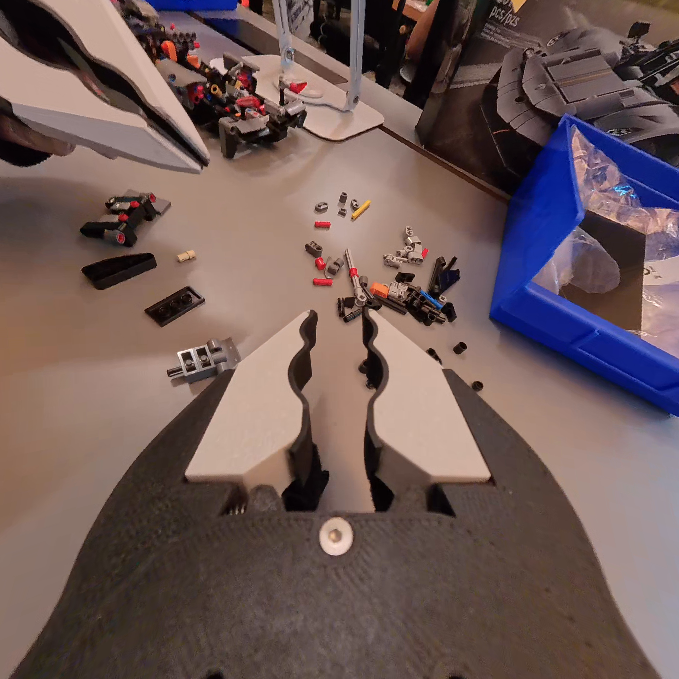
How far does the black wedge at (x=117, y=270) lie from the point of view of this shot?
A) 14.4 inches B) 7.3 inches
B
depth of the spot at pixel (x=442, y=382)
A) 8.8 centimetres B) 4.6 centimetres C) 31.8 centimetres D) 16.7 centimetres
A
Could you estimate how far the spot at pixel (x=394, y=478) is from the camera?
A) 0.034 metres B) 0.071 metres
B
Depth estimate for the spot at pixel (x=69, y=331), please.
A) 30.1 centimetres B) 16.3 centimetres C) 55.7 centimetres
B
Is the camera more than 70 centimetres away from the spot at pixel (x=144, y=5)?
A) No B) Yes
A
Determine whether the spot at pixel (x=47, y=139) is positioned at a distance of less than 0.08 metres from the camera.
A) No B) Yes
A
